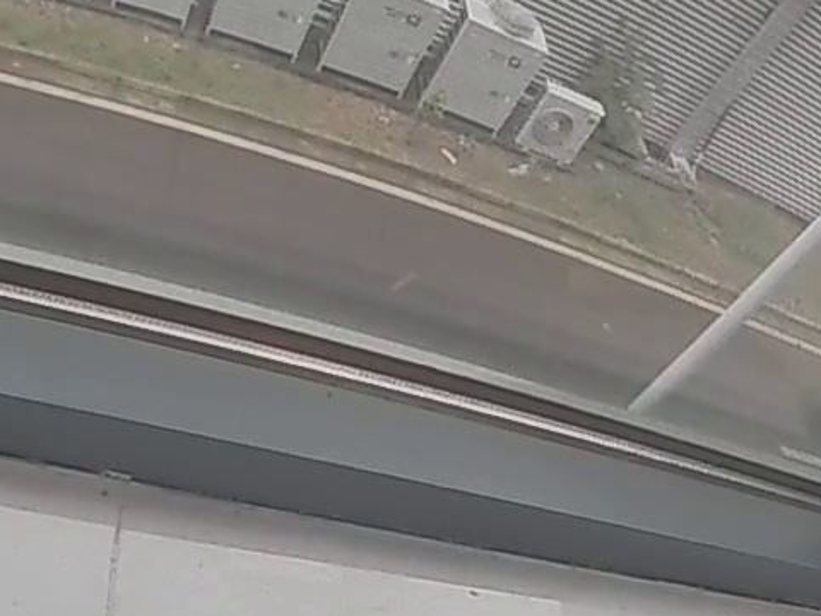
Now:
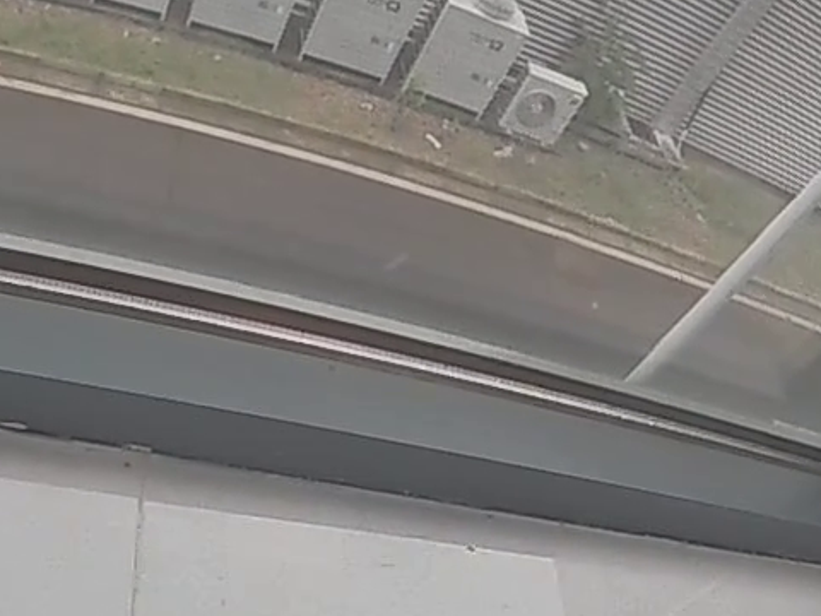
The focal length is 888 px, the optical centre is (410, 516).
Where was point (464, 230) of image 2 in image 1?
[472, 257]
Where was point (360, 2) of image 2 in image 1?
[380, 16]
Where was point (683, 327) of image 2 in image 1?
[692, 353]
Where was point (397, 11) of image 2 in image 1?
[417, 25]
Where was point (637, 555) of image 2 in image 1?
[643, 600]
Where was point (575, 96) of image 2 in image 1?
[592, 116]
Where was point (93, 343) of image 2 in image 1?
[80, 364]
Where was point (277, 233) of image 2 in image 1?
[277, 256]
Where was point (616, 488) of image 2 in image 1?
[624, 531]
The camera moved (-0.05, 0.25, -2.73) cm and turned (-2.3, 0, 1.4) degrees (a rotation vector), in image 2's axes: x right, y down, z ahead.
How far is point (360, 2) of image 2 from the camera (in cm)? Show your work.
Match in image 1: (380, 16)
Lens distortion: too large to triangulate
Depth by eye: about 41.1 cm
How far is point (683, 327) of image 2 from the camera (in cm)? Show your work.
Match in image 1: (692, 353)
Lens distortion: too large to triangulate
Depth by eye: about 65.0 cm
